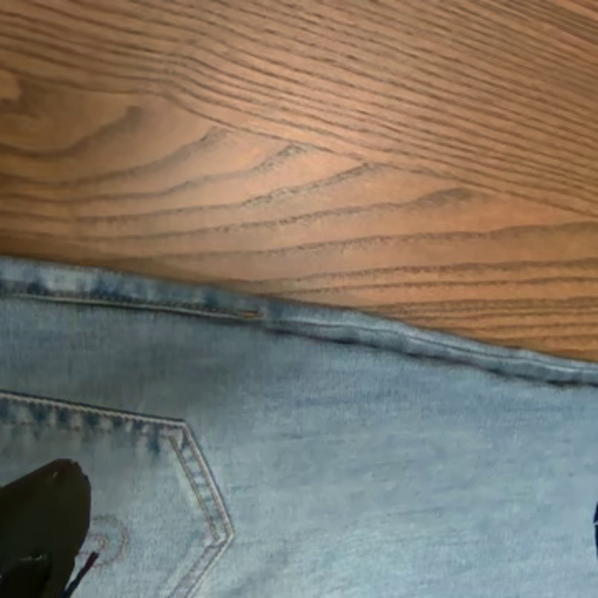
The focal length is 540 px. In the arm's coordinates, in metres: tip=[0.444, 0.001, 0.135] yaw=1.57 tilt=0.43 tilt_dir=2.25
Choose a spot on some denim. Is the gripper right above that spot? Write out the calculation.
Denim: pixel (396, 449)
Spot straight below the gripper: (230, 318)
Error right in the image ~ 0.079 m
Error up in the image ~ -0.072 m
Image right, in the arm's axes = (cos(yaw), sin(yaw)) = (cos(1.57), sin(1.57)) = (0.001, 1.000)
Image up, in the arm's axes = (-sin(yaw), cos(yaw)) = (-1.000, 0.001)
Move = error right * image right + error up * image up = 0.079 * (0.001, 1.000) + (-0.072) * (-1.000, 0.001) = (0.072, 0.079) m
Goal = tip + move = (0.444, 0.001) + (0.072, 0.079) = (0.516, 0.080) m
Length of the move = sqrt(0.072**2 + 0.079**2) = 0.107 m
Lined up (within 0.02 m)? 0.107 >= 0.02, so no
